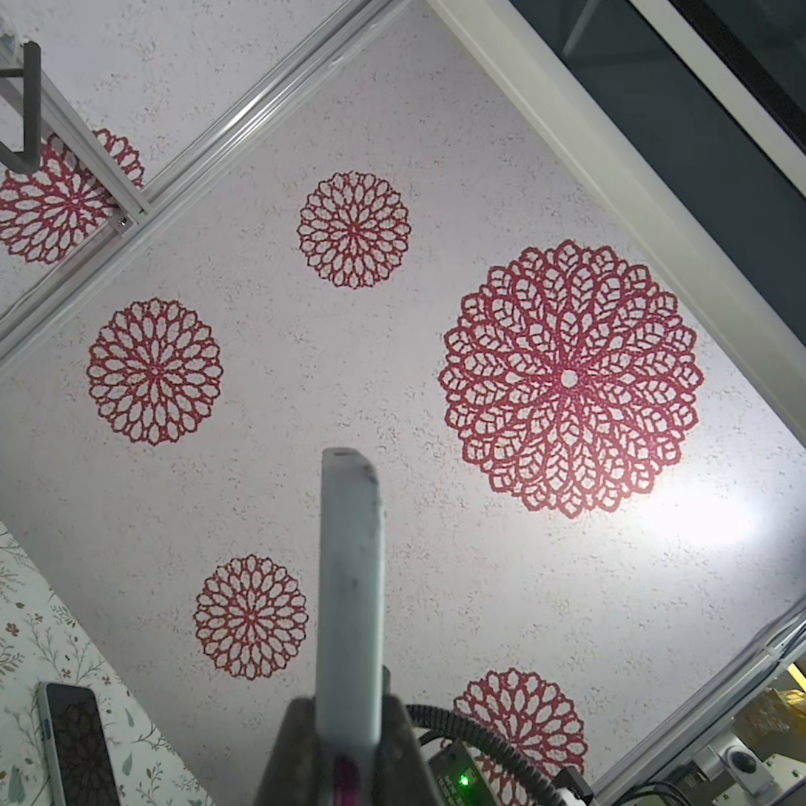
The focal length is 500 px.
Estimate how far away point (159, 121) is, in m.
0.642
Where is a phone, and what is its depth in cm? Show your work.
Position in the image: (72, 735)
Edges: (47, 761), (108, 750)
Span in pixels = sqrt((108 - 47)^2 + (761 - 750)^2) = 62 px
Actual span: about 6.5 cm
Distance from the camera = focal length * actual span / span in pixels = 500 * 6.5 / 62 = 52.4 cm
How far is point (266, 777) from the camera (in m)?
0.072
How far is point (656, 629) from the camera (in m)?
0.728
